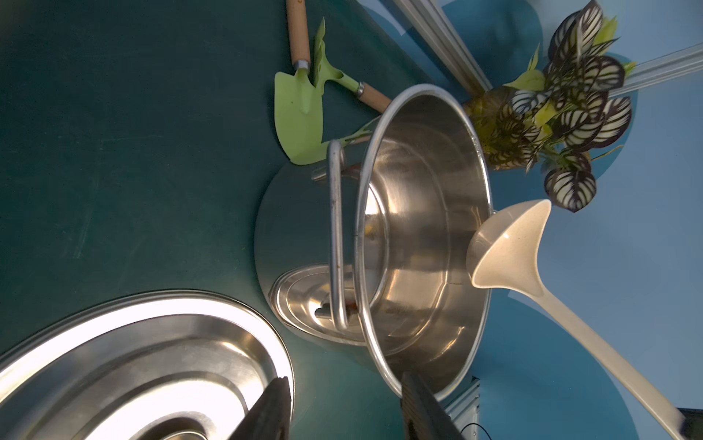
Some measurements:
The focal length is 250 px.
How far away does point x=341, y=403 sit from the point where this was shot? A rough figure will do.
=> 36 centimetres.
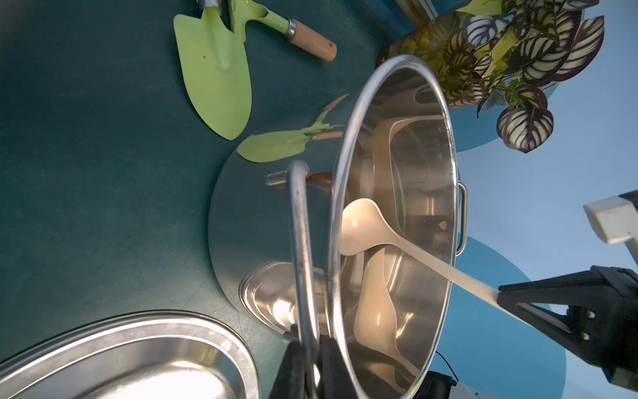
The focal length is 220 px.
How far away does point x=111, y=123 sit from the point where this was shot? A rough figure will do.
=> 17 centimetres.
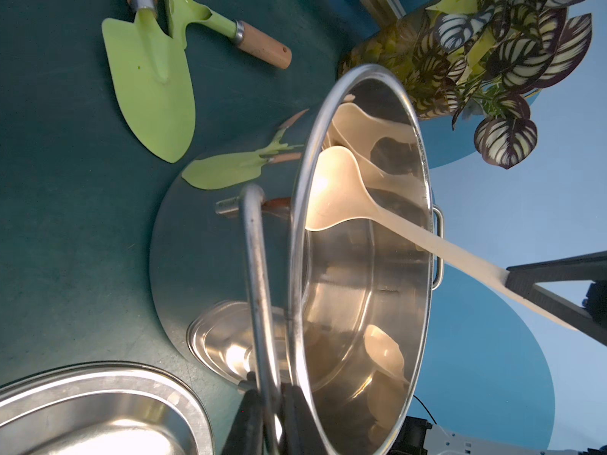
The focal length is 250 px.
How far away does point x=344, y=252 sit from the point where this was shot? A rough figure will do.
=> 33 centimetres.
